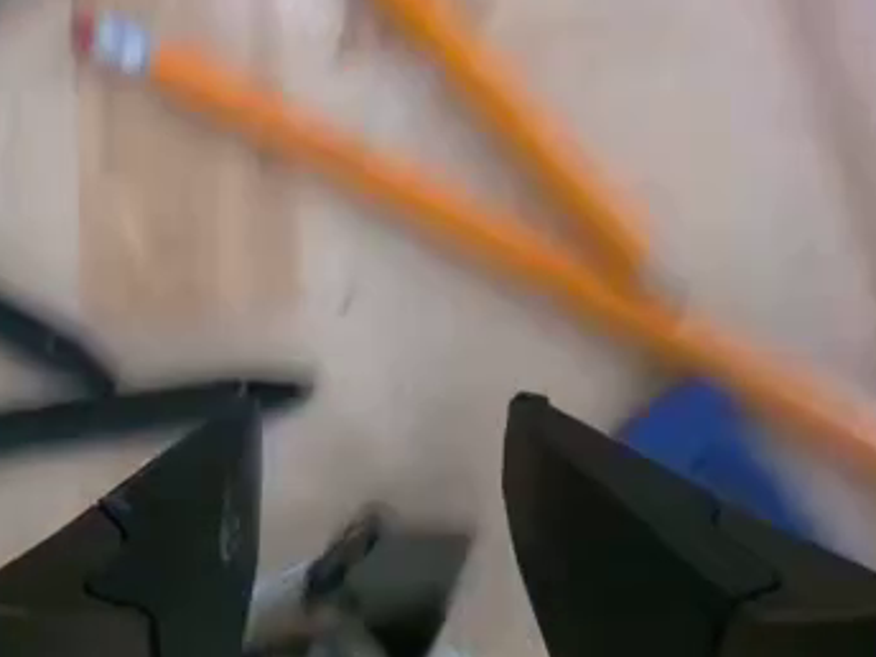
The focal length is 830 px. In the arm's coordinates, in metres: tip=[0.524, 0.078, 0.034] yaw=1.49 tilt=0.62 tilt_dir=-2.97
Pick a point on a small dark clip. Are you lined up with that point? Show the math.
Small dark clip: at (355, 609)
Spot straight below the gripper: (419, 462)
Gap right in the image ≈ -0.011 m
Gap up in the image ≈ -0.025 m
Image right, in the arm's axes = (cos(yaw), sin(yaw)) = (cos(1.49), sin(1.49)) = (0.081, 0.997)
Image up, in the arm's axes = (-sin(yaw), cos(yaw)) = (-0.997, 0.081)
Move = gap right * image right + gap up * image up = -0.011 * (0.081, 0.997) + (-0.025) * (-0.997, 0.081) = (0.024, -0.013) m
Target = tip + move = (0.524, 0.078) + (0.024, -0.013) = (0.548, 0.065) m
Distance to move = sqrt(0.024^2 + (-0.013)^2) = 0.027 m
Lined up (within 0.02 m)? 0.027 >= 0.02, so no
